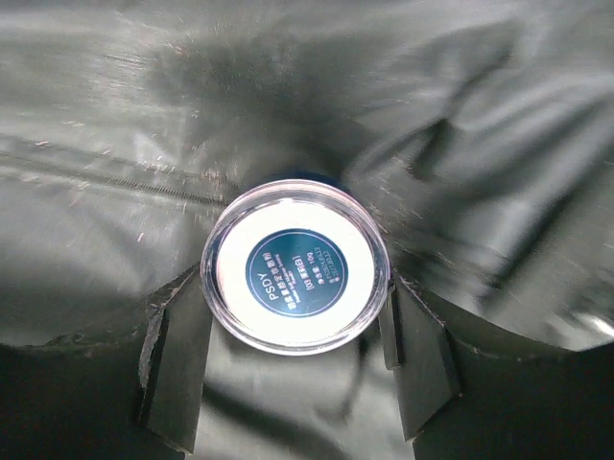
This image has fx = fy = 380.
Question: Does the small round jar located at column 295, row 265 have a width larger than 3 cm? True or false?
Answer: true

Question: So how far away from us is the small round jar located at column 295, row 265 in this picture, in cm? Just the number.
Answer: 11.6

